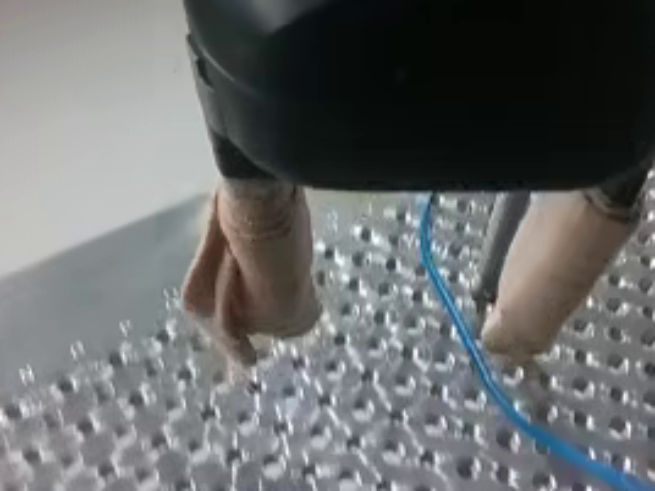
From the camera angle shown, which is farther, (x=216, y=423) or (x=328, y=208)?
(x=328, y=208)

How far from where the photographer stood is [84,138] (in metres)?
0.38

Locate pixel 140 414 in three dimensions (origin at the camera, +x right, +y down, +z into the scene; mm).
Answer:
(-71, 64, 286)

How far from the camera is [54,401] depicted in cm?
28.9

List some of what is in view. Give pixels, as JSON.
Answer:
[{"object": "cable", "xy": [426, 250]}]

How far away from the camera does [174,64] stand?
0.41 m

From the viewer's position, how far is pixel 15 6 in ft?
1.44

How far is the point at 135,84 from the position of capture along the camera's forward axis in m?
0.40

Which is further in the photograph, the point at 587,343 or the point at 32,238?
the point at 32,238

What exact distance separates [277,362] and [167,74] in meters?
0.19

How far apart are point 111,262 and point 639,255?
23.7 centimetres

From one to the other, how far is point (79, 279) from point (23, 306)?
2.4 centimetres

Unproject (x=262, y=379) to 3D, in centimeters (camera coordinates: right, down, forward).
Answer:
(-2.6, 5.3, 29.6)

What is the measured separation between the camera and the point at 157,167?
36.4 centimetres

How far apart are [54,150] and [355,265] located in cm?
15.9

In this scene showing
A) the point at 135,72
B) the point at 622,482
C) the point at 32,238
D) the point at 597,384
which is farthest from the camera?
the point at 135,72

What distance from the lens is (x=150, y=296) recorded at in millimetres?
319

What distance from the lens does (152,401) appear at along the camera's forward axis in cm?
28.9
